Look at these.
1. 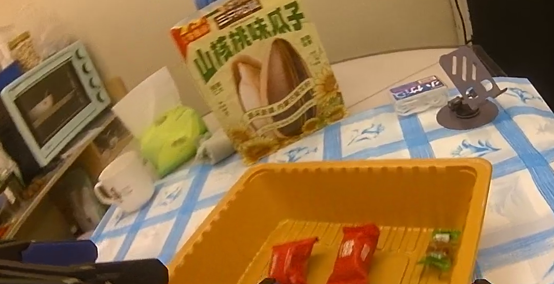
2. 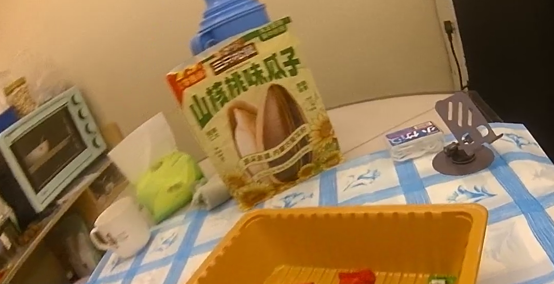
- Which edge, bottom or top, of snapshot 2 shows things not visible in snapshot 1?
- top
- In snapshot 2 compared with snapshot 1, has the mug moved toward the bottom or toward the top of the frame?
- toward the bottom
